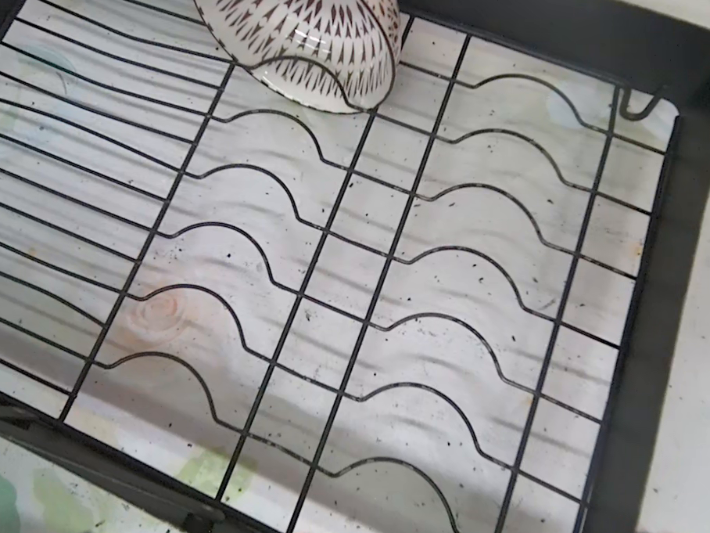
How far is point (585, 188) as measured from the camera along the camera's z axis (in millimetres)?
277

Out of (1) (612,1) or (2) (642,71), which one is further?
(2) (642,71)

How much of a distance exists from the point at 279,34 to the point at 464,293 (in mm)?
178

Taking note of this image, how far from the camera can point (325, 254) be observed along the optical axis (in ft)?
0.936

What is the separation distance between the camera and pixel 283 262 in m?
0.290

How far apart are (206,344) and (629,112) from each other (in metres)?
0.264

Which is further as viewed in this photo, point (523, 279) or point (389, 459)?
point (523, 279)

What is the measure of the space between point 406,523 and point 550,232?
0.156 m

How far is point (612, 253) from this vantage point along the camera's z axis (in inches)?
10.62

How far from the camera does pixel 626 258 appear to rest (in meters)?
0.269

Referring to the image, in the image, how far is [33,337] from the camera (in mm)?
298

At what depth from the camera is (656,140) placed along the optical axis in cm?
28.7

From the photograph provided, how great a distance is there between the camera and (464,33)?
305mm

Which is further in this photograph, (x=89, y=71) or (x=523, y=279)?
(x=89, y=71)

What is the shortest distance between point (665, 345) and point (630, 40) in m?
0.150

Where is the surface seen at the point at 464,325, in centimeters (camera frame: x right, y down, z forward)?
(5.6, 2.9, 26.9)

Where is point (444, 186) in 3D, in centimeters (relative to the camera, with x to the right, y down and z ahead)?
(4.8, -3.9, 28.1)

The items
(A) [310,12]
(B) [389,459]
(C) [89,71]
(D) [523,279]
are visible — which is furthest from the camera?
(C) [89,71]

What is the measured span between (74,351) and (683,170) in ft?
1.093

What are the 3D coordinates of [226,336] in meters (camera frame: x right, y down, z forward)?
(-0.069, 0.036, 0.285)

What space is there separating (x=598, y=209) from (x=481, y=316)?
0.272 feet

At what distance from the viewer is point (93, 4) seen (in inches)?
13.63

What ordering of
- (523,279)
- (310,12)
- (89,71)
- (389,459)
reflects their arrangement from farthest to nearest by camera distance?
(89,71) → (310,12) → (523,279) → (389,459)
